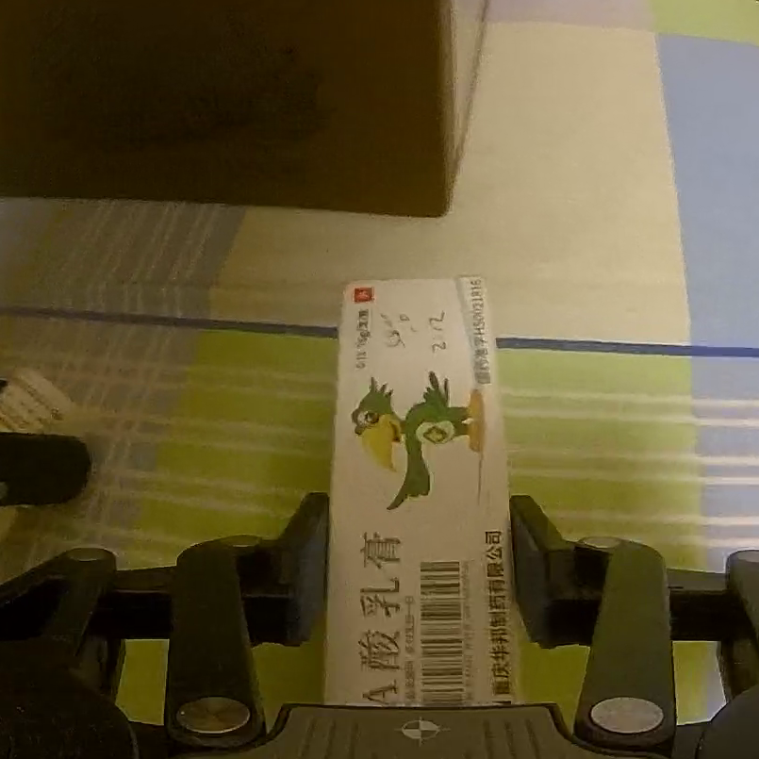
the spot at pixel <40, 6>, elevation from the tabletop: 89 millimeters
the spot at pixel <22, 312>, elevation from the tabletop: 0 millimeters
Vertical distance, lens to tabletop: 168 millimeters
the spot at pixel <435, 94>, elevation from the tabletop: 51 millimeters
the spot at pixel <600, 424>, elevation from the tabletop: 0 millimeters
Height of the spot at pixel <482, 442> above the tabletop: 42 millimeters
